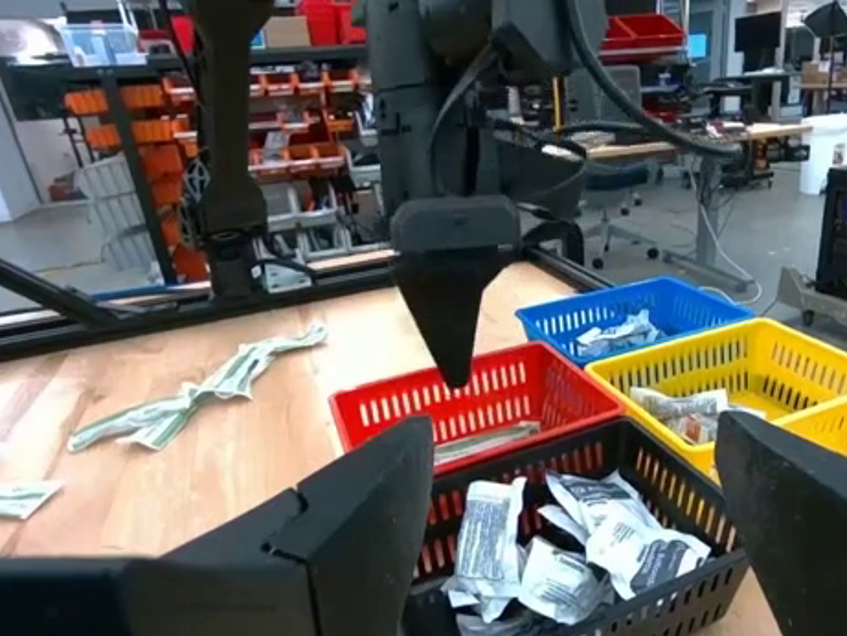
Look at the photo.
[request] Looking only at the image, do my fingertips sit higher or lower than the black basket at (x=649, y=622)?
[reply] Higher
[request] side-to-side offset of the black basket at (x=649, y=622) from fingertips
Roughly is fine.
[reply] 4 cm right
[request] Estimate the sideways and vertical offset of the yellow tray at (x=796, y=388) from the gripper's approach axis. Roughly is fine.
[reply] 18 cm right, 12 cm down
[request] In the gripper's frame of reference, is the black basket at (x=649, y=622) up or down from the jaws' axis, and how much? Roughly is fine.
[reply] 14 cm down
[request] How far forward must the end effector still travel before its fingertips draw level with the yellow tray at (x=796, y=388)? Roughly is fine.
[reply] Approx. 27 cm
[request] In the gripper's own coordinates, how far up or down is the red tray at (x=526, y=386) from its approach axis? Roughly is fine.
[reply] 13 cm down
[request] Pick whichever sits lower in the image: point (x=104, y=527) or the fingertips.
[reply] Point (x=104, y=527)
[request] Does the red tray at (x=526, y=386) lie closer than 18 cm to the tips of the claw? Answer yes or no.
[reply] No
